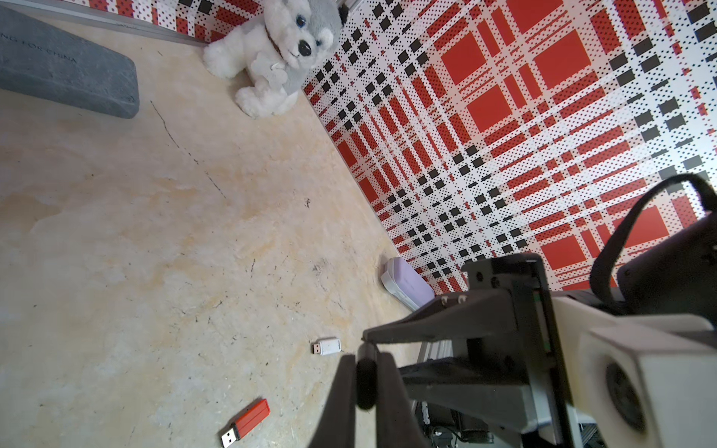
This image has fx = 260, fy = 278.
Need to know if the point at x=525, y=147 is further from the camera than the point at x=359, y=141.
no
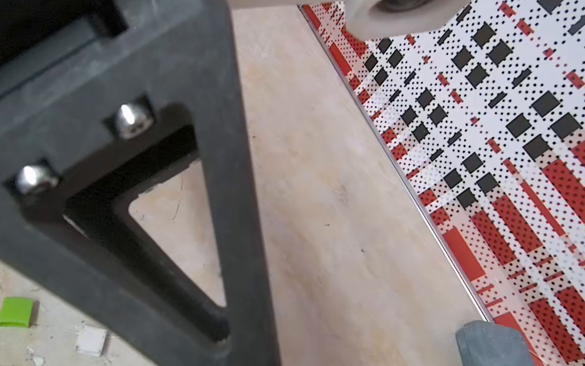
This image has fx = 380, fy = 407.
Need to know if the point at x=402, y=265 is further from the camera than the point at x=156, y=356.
yes
